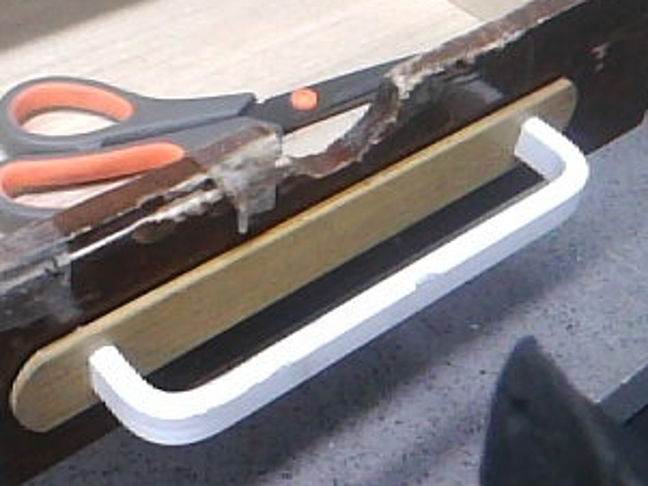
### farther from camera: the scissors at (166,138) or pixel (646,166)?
Between the scissors at (166,138) and pixel (646,166), the more distant from the lens is pixel (646,166).

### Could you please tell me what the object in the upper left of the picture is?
A pair of scissors

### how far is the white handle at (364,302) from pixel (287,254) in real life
The Euclidean distance from pixel (287,254) to the white handle at (364,302) measures 2.5cm.

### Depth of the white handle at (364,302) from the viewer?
The white handle at (364,302) lies at roughly 27.3cm from the camera.

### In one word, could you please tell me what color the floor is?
Gray

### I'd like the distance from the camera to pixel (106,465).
The distance between the lens and pixel (106,465) is 40.6cm.

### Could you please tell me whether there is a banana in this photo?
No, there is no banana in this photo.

